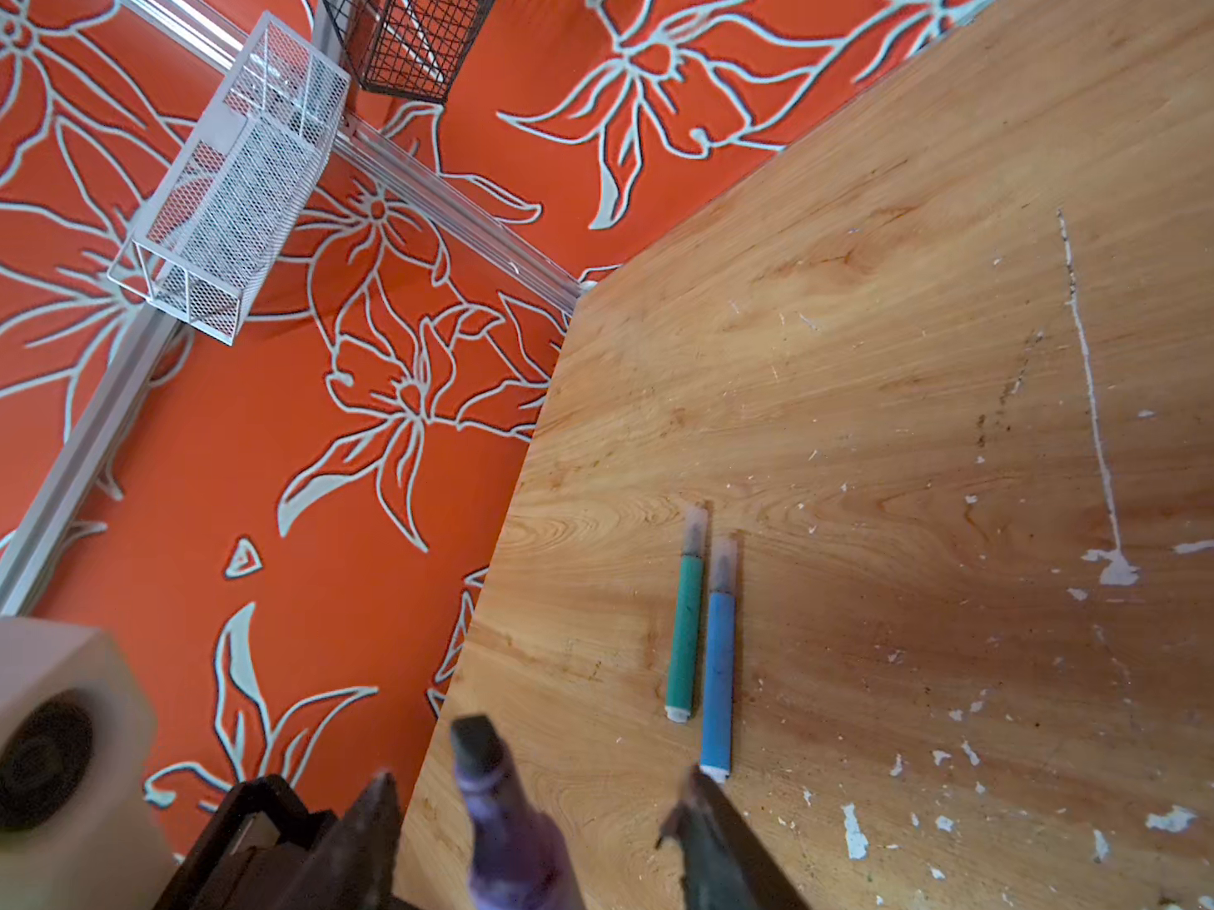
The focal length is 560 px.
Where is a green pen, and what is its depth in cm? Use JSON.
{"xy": [688, 609], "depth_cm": 36.2}
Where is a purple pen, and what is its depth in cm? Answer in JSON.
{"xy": [521, 876], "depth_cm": 7.5}
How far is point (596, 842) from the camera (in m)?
0.363
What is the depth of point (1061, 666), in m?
0.206
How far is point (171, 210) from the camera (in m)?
0.461
